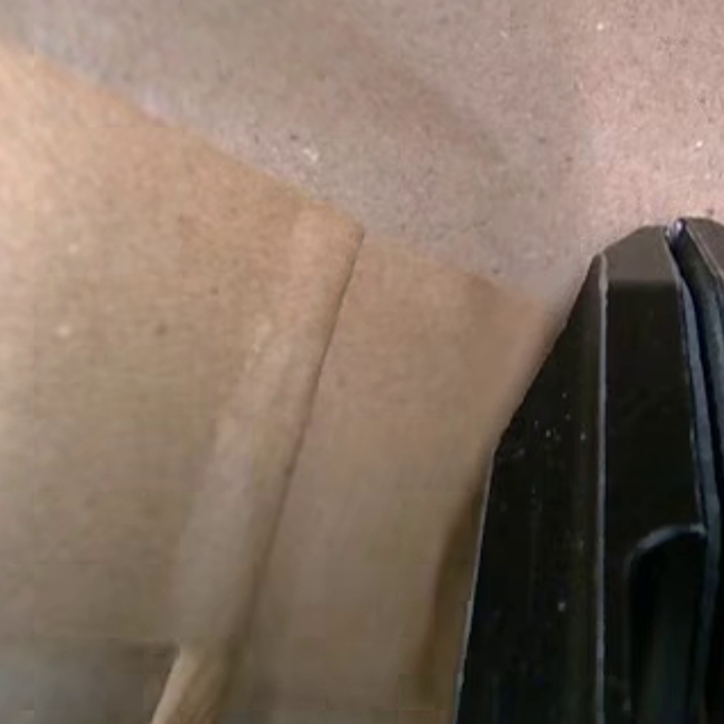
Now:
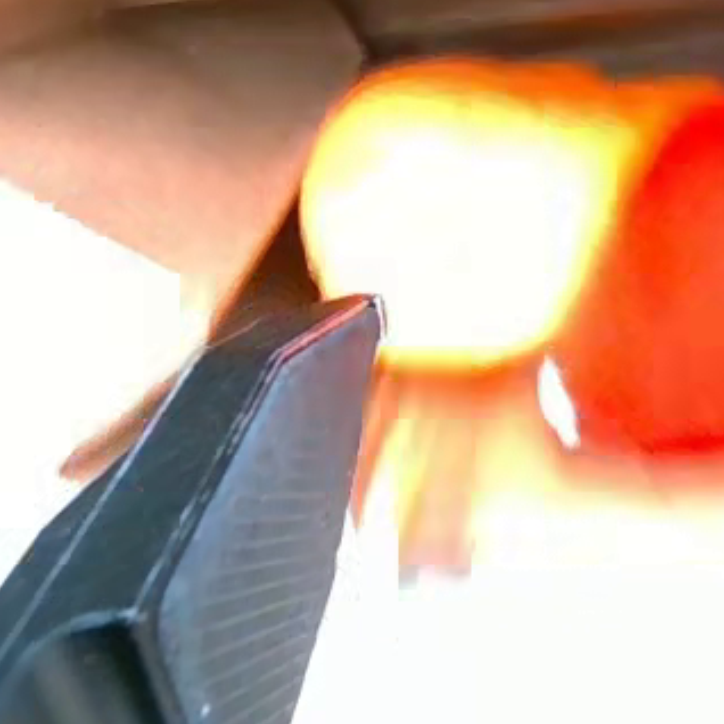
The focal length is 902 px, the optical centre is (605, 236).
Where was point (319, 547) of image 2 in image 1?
on the gripper
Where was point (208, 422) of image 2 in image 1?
on the gripper
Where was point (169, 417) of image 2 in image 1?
on the gripper
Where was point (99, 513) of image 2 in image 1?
on the gripper
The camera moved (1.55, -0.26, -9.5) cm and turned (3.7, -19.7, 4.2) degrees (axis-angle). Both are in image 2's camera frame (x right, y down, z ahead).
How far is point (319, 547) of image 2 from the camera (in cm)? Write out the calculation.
Match in image 1: it moves with the camera, so can't triangulate
Estimated depth ≈ 8.1 cm
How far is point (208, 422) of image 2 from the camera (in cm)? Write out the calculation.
Match in image 1: it moves with the camera, so can't triangulate
Estimated depth ≈ 6.6 cm
